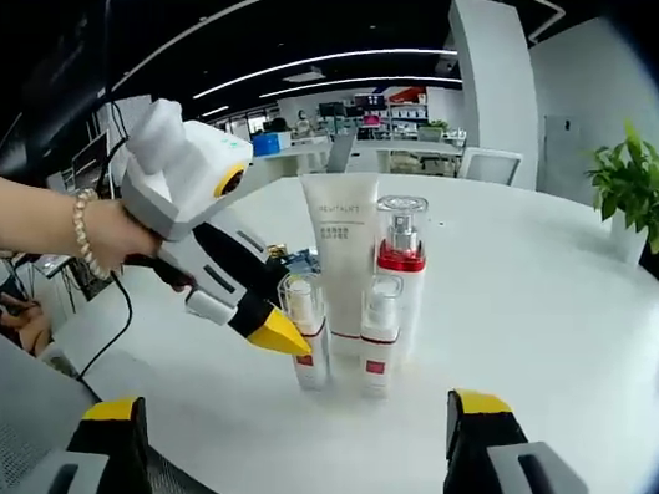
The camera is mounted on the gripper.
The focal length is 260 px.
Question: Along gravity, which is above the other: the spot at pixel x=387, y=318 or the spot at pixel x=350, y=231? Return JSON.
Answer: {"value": "spot at pixel x=350, y=231"}

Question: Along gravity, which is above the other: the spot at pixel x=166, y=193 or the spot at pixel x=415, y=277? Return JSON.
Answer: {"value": "spot at pixel x=166, y=193"}

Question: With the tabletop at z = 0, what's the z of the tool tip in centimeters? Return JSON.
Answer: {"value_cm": 11}

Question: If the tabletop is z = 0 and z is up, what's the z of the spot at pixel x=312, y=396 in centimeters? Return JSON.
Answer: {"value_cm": 0}

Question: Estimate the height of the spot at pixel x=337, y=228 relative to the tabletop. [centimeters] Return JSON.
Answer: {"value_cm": 14}

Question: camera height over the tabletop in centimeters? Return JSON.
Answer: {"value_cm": 22}

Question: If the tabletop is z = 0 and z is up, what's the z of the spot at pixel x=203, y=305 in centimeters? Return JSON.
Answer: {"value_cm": 13}

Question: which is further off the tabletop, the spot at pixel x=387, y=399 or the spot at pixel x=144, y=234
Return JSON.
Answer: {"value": "spot at pixel x=144, y=234"}

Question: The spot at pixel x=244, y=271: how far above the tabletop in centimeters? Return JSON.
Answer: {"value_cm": 12}

